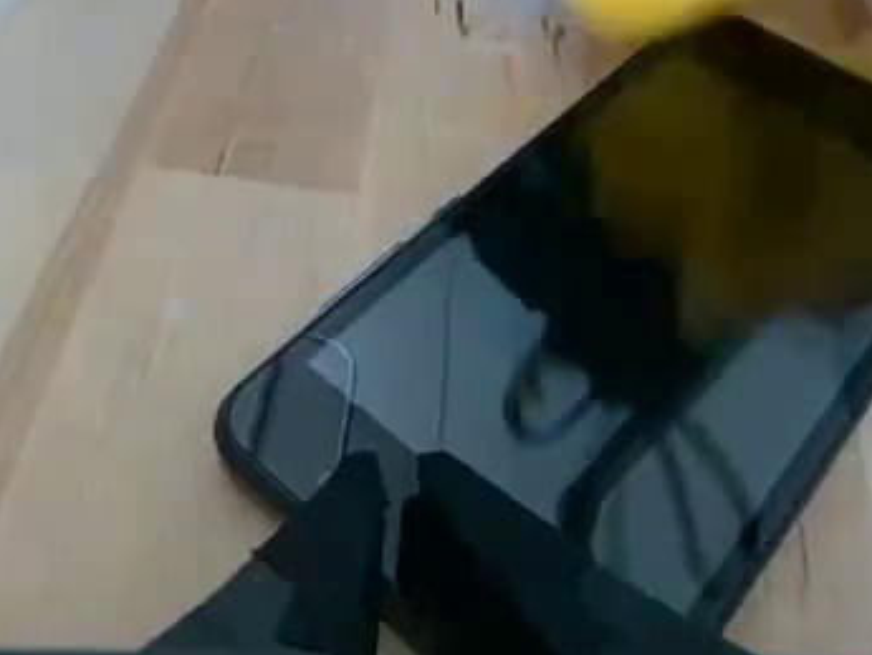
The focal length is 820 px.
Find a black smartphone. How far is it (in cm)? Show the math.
Location: (630, 332)
Edges: (446, 205), (833, 454)
Apparent size = √((833 − 446)² + (454 − 205)²) = 460 px
Physical size ≈ 8.2 cm
Distance from the camera = focal length × physical size ÷ apparent size = 820 × 8.2 ÷ 460 = 14.6 cm
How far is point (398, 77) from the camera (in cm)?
19.5
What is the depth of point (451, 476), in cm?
9.9
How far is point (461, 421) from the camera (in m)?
0.139
